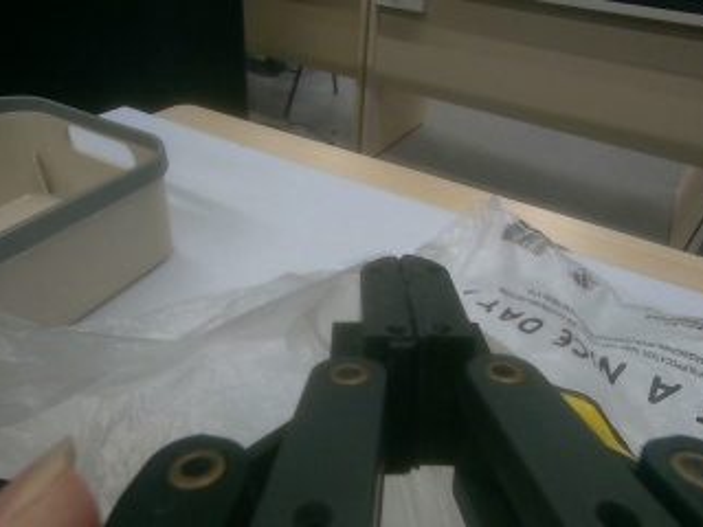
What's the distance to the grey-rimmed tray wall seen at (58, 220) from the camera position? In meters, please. 0.278 m
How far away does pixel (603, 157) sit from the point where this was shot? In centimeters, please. 227.6 cm
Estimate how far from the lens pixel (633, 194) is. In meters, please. 1.999 m
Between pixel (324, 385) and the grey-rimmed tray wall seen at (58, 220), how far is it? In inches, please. 10.6 in
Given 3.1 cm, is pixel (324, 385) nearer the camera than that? no
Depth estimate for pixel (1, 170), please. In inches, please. 16.5 in
